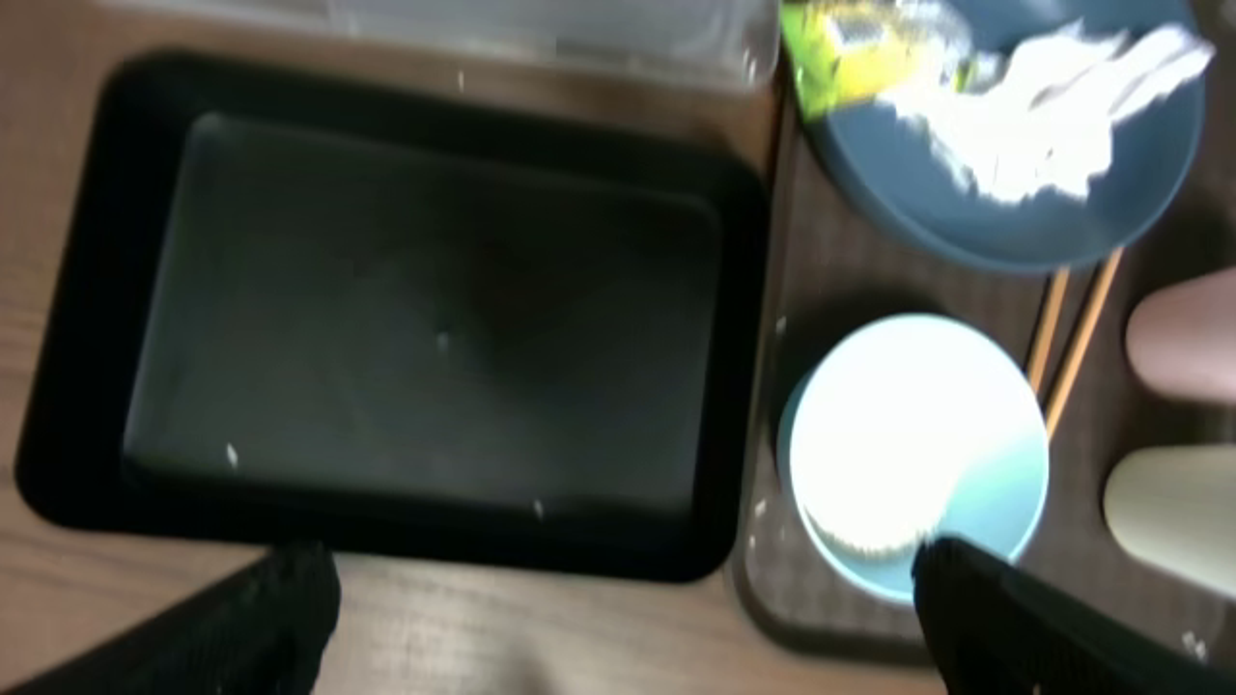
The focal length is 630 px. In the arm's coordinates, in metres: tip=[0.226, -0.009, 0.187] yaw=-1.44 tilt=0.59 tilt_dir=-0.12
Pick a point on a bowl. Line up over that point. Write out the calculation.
Bowl: pixel (916, 385)
Where the gripper would land: (549, 471)
Gap right in the picture: about 0.180 m
Gap up in the picture: about 0.042 m
Picture right, in the arm's axes = (cos(yaw), sin(yaw)) = (cos(-1.44), sin(-1.44)) = (0.130, -0.991)
Picture up, in the arm's axes = (-sin(yaw), cos(yaw)) = (0.991, 0.130)
Move = gap right * picture right + gap up * picture up = 0.180 * (0.130, -0.991) + 0.042 * (0.991, 0.130) = (0.065, -0.173) m
Goal = tip + move = (0.226, -0.009) + (0.065, -0.173) = (0.291, -0.182) m
Distance to move = sqrt(0.065^2 + (-0.173)^2) = 0.185 m
Lined up before the move (within 0.02 m)? 0.185 >= 0.02, so no
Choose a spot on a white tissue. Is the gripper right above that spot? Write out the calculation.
White tissue: pixel (1024, 134)
Where the gripper would land: (549, 471)
Gap right in the picture: about 0.230 m
Gap up in the picture: about 0.166 m
Picture right, in the arm's axes = (cos(yaw), sin(yaw)) = (cos(-1.44), sin(-1.44)) = (0.130, -0.991)
Picture up, in the arm's axes = (-sin(yaw), cos(yaw)) = (0.991, 0.130)
Move = gap right * picture right + gap up * picture up = 0.230 * (0.130, -0.991) + 0.166 * (0.991, 0.130) = (0.194, -0.206) m
Goal = tip + move = (0.226, -0.009) + (0.194, -0.206) = (0.420, -0.215) m
Distance to move = sqrt(0.194^2 + (-0.206)^2) = 0.283 m
Lined up (within 0.02 m)? 0.283 >= 0.02, so no
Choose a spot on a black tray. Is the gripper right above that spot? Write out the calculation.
Black tray: pixel (406, 327)
Where the gripper would land: (549, 471)
Gap right in the picture: about -0.066 m
Gap up in the picture: about 0.064 m
Picture right, in the arm's axes = (cos(yaw), sin(yaw)) = (cos(-1.44), sin(-1.44)) = (0.130, -0.991)
Picture up, in the arm's axes = (-sin(yaw), cos(yaw)) = (0.991, 0.130)
Move = gap right * picture right + gap up * picture up = -0.066 * (0.130, -0.991) + 0.064 * (0.991, 0.130) = (0.055, 0.074) m
Goal = tip + move = (0.226, -0.009) + (0.055, 0.074) = (0.281, 0.065) m
Distance to move = sqrt(0.055^2 + 0.074^2) = 0.092 m
Lined up (within 0.02 m)? 0.092 >= 0.02, so no
